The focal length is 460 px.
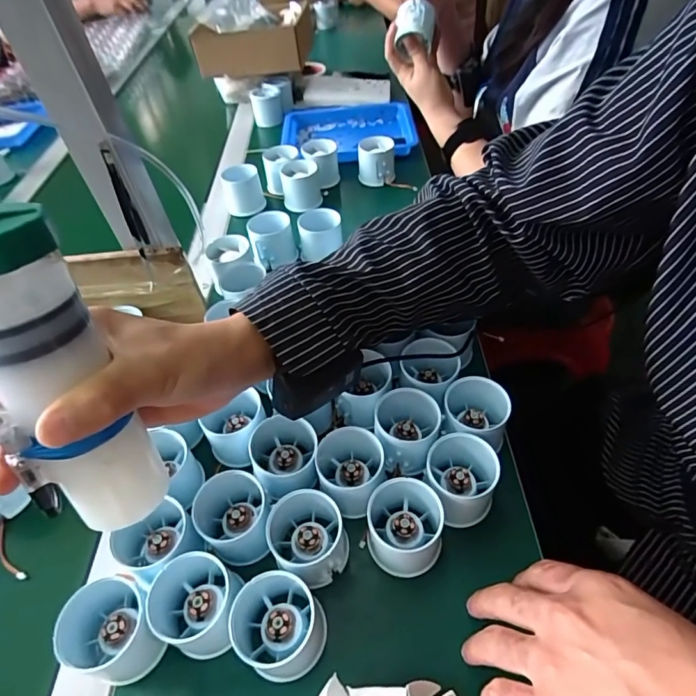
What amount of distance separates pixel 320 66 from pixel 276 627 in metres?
1.086

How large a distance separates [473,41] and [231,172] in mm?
1311

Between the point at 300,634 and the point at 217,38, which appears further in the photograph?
the point at 217,38

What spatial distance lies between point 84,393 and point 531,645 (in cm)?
25.3

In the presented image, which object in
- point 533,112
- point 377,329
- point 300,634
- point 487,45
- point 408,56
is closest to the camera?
point 300,634

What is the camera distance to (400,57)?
2.175 feet

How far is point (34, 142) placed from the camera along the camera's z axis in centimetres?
92.3

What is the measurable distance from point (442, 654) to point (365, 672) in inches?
2.03

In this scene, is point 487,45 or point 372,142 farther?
point 487,45

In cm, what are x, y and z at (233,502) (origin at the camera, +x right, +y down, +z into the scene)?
(-9.1, 12.2, 36.1)

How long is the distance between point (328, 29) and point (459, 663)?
1.514 m

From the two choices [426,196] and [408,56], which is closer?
[426,196]

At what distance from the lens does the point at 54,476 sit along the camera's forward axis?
0.827 ft

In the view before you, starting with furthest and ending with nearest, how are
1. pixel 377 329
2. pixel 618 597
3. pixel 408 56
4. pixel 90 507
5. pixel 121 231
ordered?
pixel 408 56, pixel 121 231, pixel 377 329, pixel 90 507, pixel 618 597

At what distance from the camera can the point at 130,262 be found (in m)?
0.438

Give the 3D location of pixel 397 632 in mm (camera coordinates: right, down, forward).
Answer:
(34, 193, 309)

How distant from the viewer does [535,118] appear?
0.570 metres

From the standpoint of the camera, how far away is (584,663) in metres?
0.200

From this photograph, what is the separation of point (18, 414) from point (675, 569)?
0.536 meters

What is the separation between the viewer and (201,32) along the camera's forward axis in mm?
851

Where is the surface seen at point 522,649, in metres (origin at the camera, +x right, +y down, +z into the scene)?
(0.088, 0.153, 0.232)

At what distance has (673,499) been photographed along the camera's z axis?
44.2cm

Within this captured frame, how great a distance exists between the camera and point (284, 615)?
0.292 m
